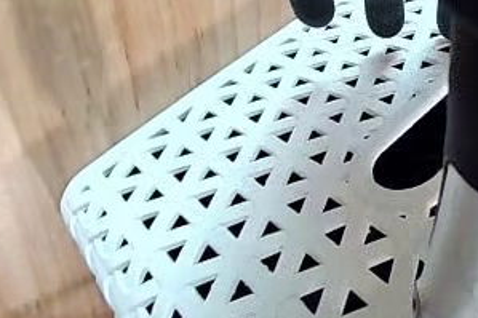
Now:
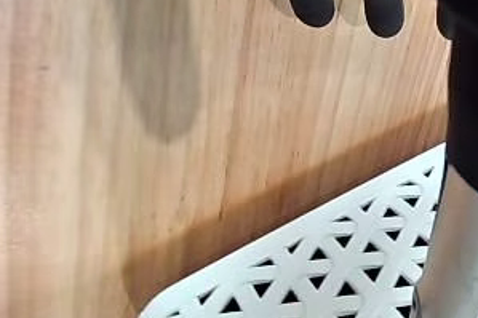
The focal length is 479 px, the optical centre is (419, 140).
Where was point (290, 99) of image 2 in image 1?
out of view
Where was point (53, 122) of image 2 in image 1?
out of view
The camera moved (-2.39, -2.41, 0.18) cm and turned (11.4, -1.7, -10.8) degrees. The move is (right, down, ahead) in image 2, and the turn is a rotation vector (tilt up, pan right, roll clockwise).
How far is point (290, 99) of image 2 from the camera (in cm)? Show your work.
Match in image 1: out of view, so can't triangulate
Depth ≈ 19.0 cm
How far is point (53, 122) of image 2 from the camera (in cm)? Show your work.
Match in image 1: out of view, so can't triangulate
Depth ≈ 14.3 cm
